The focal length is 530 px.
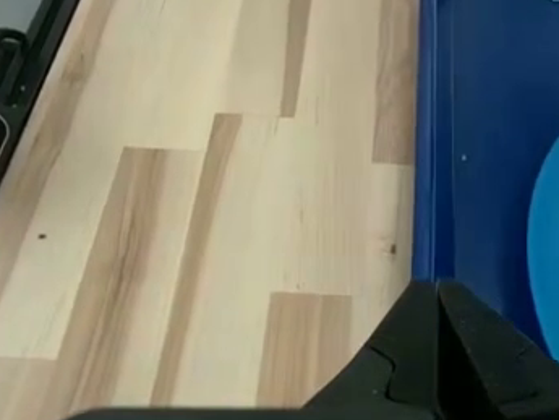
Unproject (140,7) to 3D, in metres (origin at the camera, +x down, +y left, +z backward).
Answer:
(-0.123, 0.082, -0.342)

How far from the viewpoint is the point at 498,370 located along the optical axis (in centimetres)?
6.2

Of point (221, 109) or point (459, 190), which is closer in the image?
point (459, 190)

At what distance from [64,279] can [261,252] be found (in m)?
0.090

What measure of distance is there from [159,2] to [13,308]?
196mm

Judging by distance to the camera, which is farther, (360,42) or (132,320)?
(360,42)

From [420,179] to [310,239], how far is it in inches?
2.38

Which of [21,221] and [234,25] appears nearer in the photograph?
[21,221]

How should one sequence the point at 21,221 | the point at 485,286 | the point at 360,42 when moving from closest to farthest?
the point at 485,286, the point at 21,221, the point at 360,42

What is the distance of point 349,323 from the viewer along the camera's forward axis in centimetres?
23.4

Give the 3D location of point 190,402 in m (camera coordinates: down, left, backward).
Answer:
(0.080, 0.036, -0.227)

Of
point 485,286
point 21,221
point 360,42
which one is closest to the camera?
point 485,286

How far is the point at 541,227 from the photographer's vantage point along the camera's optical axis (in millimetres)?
222

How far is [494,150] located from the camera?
267 millimetres

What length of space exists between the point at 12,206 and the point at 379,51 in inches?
8.30

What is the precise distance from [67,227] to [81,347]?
0.199ft

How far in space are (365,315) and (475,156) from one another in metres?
0.105

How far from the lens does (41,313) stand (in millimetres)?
254

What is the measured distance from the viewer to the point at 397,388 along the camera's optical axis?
6.0cm

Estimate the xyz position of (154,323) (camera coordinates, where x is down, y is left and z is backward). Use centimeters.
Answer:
(5.0, 5.3, -24.6)

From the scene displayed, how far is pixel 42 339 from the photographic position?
0.815 ft

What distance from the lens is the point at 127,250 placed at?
264mm

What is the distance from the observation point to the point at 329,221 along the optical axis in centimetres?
25.9
